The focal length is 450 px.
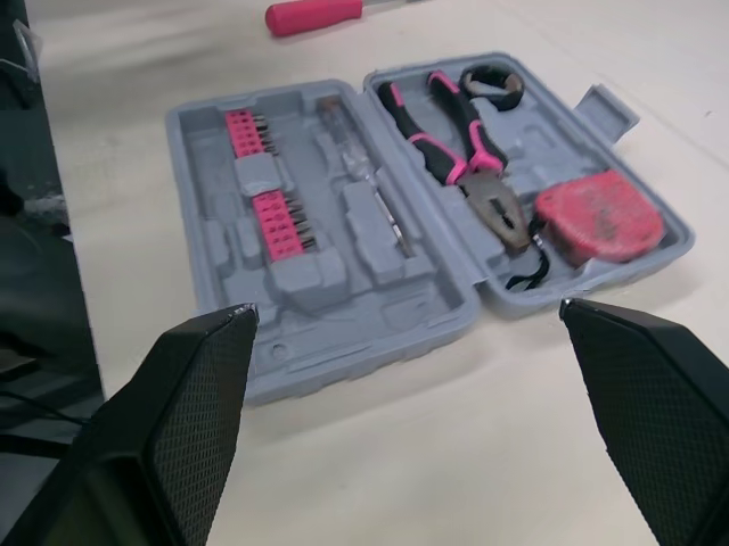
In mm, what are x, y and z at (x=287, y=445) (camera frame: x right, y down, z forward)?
(-33, 70, 184)

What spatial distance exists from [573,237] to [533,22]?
287 mm

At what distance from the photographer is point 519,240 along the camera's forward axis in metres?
0.233

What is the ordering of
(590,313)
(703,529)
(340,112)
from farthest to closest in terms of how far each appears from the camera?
1. (340,112)
2. (590,313)
3. (703,529)

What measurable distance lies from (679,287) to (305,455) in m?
0.212

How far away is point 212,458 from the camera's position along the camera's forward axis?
7.3 centimetres

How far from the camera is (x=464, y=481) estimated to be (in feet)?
0.590

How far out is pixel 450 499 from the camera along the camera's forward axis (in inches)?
6.92

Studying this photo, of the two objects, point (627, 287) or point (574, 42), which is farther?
point (574, 42)

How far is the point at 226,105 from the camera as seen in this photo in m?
0.284

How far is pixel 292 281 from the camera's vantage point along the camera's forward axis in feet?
0.690

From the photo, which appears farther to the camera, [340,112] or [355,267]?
[340,112]

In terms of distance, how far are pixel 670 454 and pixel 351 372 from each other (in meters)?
0.138

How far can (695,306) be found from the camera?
23.1 centimetres

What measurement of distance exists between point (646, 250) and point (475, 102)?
0.146 metres

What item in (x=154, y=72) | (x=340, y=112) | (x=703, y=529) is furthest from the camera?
(x=154, y=72)

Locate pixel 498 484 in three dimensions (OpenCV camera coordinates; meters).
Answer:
(0.053, 0.084, 0.180)

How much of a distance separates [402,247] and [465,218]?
0.131ft

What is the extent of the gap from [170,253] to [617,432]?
0.223 m

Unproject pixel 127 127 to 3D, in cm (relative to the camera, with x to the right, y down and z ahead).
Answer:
(-16.2, -9.9, 29.8)

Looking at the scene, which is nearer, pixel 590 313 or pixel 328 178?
pixel 590 313

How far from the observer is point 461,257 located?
224 millimetres

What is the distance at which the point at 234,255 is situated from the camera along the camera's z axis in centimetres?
22.6
